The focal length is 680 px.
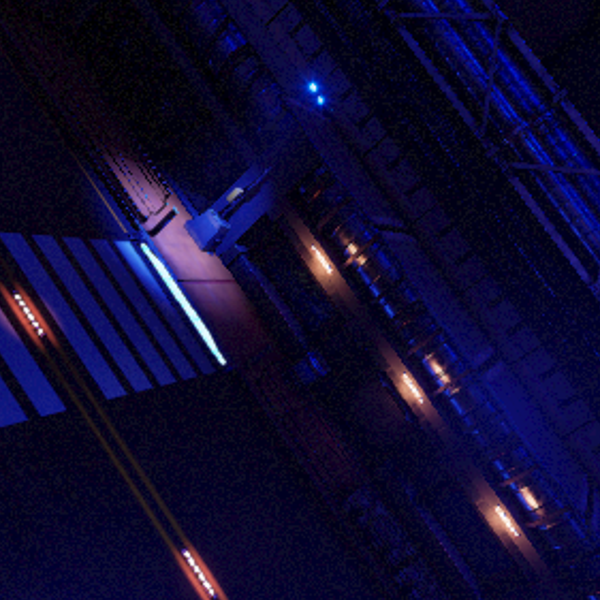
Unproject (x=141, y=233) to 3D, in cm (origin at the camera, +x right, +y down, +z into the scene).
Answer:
(-469, -176, 2054)

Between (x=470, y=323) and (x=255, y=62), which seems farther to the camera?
(x=255, y=62)

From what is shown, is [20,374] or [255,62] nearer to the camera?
[20,374]

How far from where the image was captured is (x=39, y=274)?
15.6 meters

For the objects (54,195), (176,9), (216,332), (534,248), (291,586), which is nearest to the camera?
(291,586)

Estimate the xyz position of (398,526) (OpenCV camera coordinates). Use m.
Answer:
(2.73, 6.39, 18.42)

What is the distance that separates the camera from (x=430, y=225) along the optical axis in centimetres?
2148

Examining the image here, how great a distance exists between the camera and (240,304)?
2291 centimetres

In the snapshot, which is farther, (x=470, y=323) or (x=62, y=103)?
(x=62, y=103)

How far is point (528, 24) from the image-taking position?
84.8 ft

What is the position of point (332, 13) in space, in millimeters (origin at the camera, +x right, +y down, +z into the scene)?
(925, -8967, 24773)

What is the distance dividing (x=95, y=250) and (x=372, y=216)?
7.21 m

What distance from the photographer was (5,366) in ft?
41.8

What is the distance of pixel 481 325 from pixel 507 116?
18.4 ft

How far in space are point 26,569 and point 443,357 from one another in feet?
48.1

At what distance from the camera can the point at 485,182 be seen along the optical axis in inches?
818

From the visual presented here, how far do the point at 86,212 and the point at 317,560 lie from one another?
11.3 m

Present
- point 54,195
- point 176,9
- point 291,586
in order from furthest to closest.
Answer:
point 176,9
point 54,195
point 291,586

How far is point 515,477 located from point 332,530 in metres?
6.17

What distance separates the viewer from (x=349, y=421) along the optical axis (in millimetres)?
23135

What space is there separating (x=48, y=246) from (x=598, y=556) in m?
17.8

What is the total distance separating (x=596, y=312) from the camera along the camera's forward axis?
2001 centimetres

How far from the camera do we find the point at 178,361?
17.8m
